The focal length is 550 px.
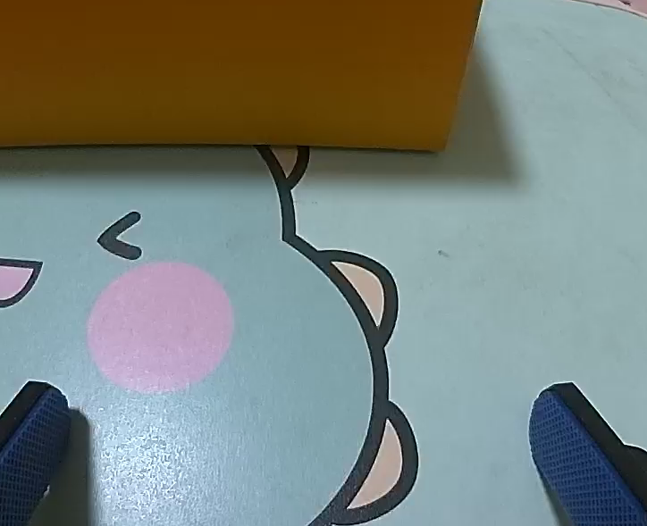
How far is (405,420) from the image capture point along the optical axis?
4.50 inches

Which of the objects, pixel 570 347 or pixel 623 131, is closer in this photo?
pixel 570 347

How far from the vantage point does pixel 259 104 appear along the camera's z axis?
14.5 centimetres

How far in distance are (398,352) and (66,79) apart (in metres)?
0.11

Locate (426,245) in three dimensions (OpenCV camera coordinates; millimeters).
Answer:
(27, -4, 140)

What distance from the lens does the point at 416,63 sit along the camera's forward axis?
133 millimetres

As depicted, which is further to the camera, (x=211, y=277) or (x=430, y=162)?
(x=430, y=162)

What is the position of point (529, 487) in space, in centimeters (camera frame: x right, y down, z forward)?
(4.4, 4.8, 10.5)

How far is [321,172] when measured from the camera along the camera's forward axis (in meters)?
0.15

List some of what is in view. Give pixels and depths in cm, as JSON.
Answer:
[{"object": "orange box", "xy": [138, 37], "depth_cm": 12.4}]

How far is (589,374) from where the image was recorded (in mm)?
120

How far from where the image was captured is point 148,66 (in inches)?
5.21

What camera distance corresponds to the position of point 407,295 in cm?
13.2

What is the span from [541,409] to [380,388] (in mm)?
35

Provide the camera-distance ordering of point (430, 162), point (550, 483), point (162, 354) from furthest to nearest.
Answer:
point (430, 162) > point (162, 354) > point (550, 483)

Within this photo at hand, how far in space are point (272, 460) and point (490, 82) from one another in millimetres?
142

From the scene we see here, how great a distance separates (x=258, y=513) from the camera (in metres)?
0.10

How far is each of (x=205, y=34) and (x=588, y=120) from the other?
129 millimetres
